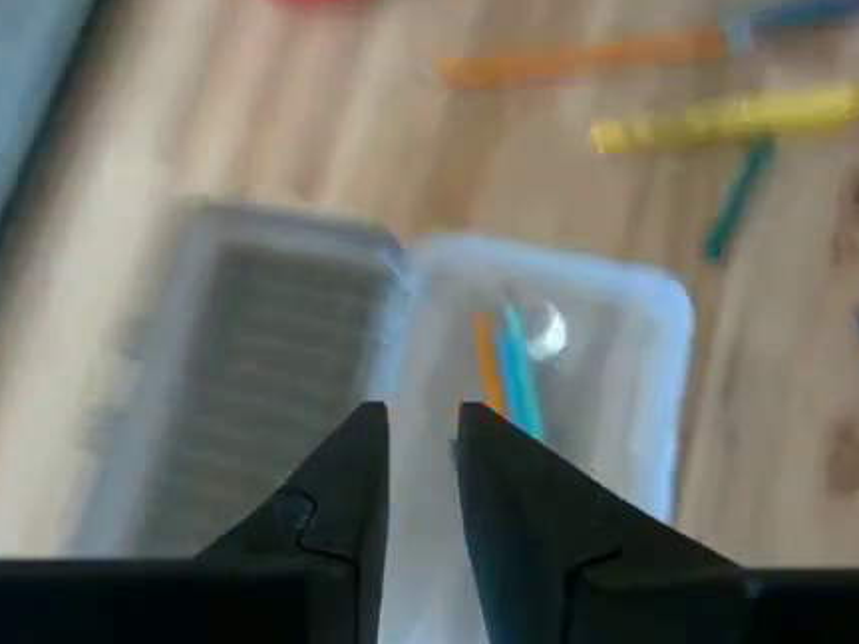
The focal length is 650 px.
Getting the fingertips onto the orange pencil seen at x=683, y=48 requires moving 16 centimeters to the right, 8 centimeters up and 29 centimeters forward.
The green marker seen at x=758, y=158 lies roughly 31 centimeters from the fingertips.
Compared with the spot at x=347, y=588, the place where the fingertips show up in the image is higher.
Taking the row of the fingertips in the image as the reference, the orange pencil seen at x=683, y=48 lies above it.
